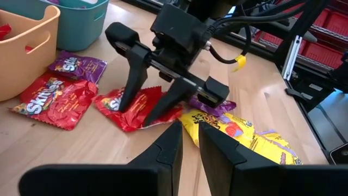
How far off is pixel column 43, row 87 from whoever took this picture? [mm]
217 mm

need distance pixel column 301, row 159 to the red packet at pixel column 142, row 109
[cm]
26.4 cm

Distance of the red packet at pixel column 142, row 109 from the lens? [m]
0.239 m

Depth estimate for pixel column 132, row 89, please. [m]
0.234 m

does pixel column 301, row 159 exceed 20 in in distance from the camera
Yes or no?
no

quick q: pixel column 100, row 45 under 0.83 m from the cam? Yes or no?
yes

